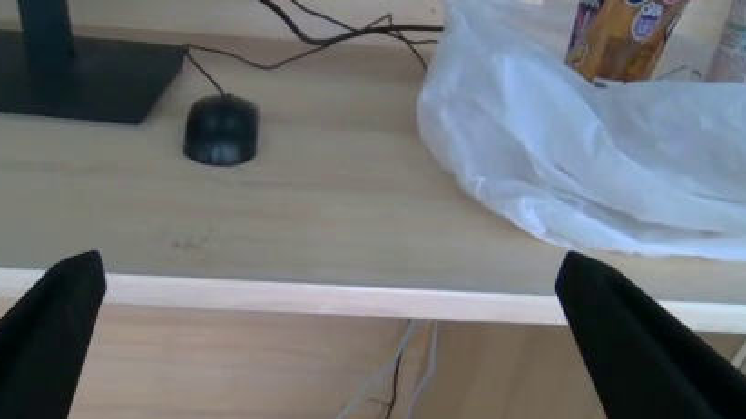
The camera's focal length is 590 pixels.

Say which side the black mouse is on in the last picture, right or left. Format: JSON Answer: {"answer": "left"}
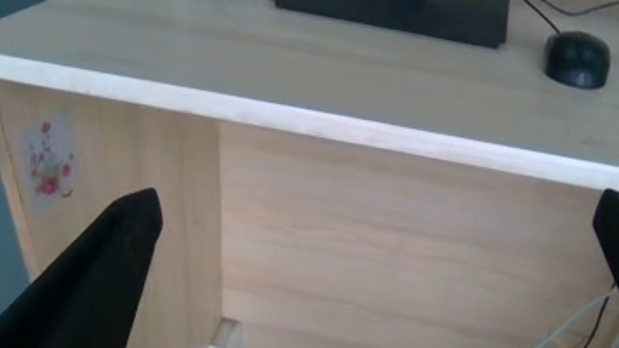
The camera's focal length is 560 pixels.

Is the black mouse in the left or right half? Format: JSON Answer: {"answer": "right"}
